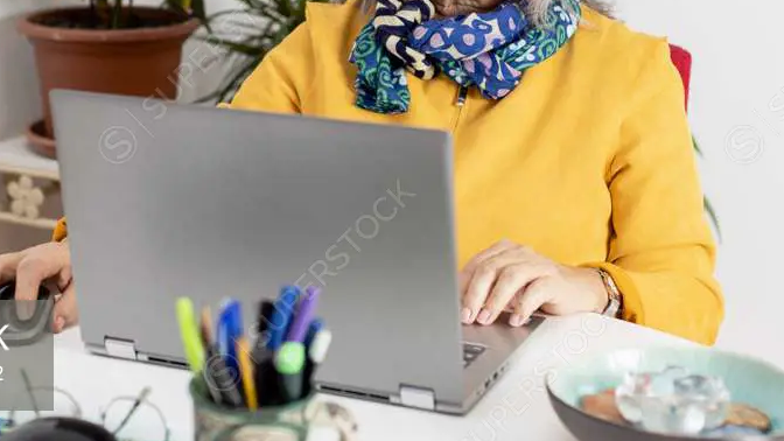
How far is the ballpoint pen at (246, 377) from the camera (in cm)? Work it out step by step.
Opposite edges: (241, 336), (252, 409)
Actual size across the view: about 5.2 cm
Size in pixels = sqrt((252 - 241)^2 + (409 - 336)^2) = 74 px
Focal length: about 1360 px
Depth = focal length * actual size / size in pixels = 1360 * 5.2 / 74 = 95.6 cm
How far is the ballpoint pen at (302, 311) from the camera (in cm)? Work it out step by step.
Opposite edges: (315, 286), (293, 342)
Actual size across the view: about 4.2 cm
Size in pixels = sqrt((315 - 293)^2 + (342 - 286)^2) = 60 px
Depth = focal length * actual size / size in pixels = 1360 * 4.2 / 60 = 95.2 cm
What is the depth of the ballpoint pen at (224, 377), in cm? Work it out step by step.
Opposite edges: (218, 353), (228, 406)
Actual size across the view: about 3.8 cm
Size in pixels = sqrt((228 - 218)^2 + (406 - 353)^2) = 54 px
Depth = focal length * actual size / size in pixels = 1360 * 3.8 / 54 = 95.7 cm
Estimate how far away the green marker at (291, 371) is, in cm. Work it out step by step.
Opposite edges: (289, 341), (289, 402)
Actual size across the view: about 4.2 cm
Size in pixels = 402 - 341 = 61 px
Depth = focal length * actual size / size in pixels = 1360 * 4.2 / 61 = 93.6 cm
